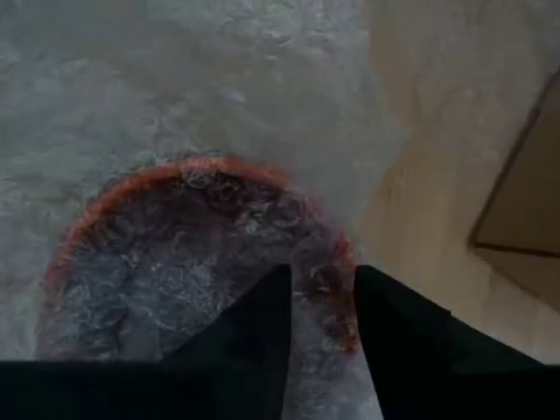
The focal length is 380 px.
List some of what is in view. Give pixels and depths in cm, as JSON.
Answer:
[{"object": "mug", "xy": [191, 268], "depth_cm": 12.3}]

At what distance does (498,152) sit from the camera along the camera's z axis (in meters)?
0.260

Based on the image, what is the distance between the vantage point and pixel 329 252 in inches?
4.69

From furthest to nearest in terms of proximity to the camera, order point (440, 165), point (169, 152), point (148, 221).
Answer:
point (440, 165) → point (169, 152) → point (148, 221)

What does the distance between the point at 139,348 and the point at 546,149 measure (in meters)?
0.250

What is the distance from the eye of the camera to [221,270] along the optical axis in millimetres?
123

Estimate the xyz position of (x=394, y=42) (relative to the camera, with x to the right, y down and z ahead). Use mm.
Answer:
(73, -107, 239)

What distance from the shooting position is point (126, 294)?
0.122m

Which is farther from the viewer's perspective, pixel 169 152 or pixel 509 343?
pixel 509 343

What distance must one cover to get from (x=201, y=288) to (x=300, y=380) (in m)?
0.043

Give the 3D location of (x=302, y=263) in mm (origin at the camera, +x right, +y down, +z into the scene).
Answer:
(7, 17, 120)

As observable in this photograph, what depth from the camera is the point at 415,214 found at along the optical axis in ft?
0.796

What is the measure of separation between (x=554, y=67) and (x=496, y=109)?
56 mm

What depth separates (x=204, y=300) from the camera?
0.124 m

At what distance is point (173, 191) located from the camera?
4.67 inches

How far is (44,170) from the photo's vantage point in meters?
0.187

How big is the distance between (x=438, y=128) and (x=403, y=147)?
0.097 feet
